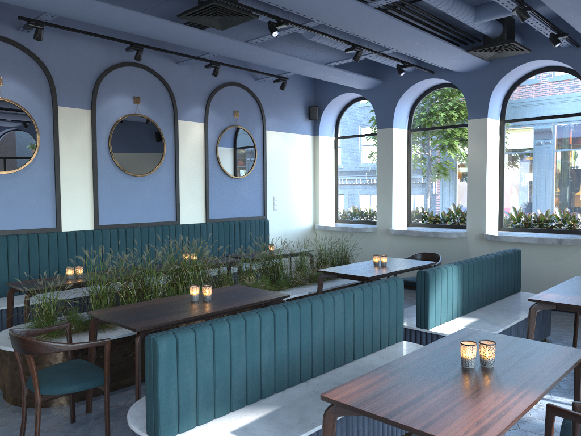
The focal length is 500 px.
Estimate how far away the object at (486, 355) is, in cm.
250.7
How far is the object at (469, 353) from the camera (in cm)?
249.9
